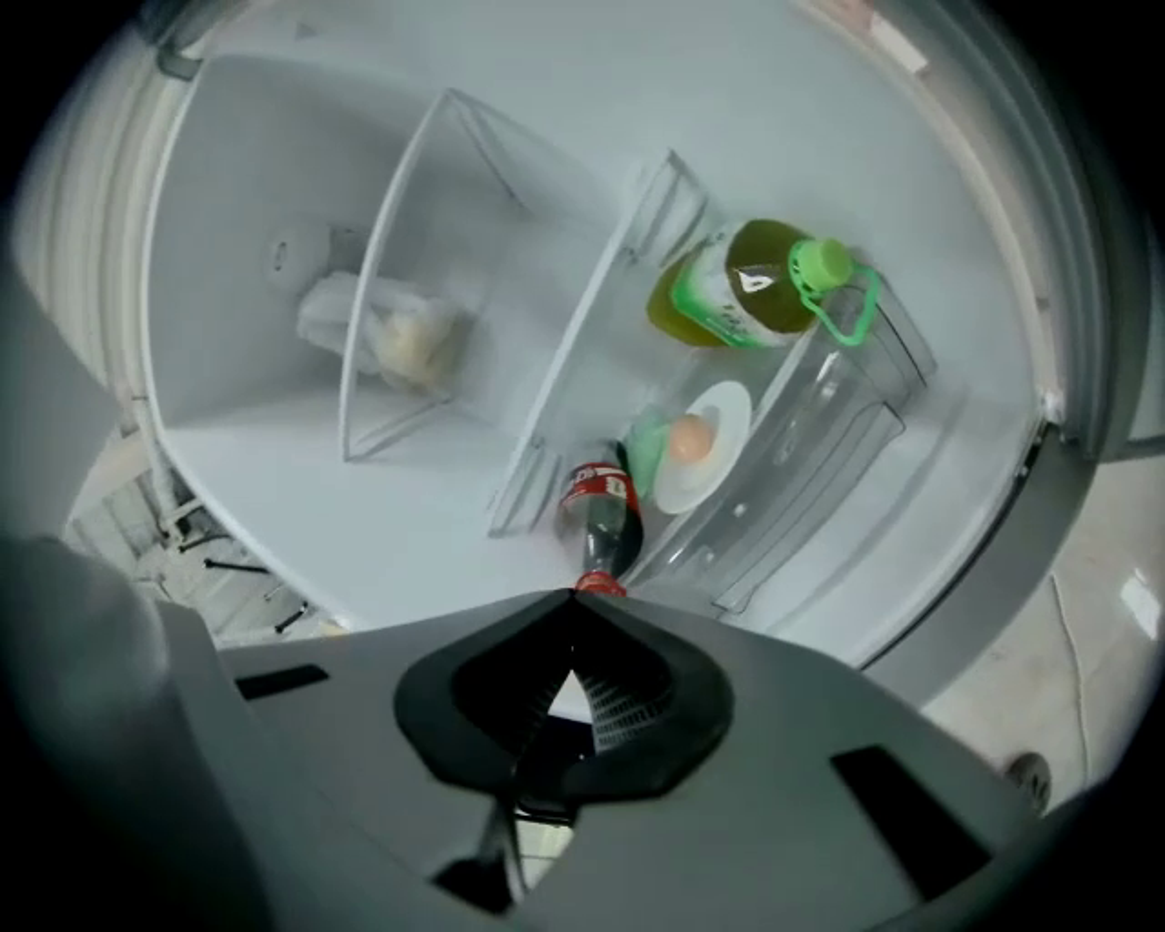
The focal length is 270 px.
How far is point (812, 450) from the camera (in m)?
0.21
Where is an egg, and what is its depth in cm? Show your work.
Position in the image: (688, 441)
Edges: (690, 414), (690, 463)
Size in pixels = 463 - 414 = 49 px
True size ~ 5.0 cm
Distance = focal length * true size / size in pixels = 270 * 5.0 / 49 = 27.6 cm
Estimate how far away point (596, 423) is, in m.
0.52
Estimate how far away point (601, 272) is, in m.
0.18
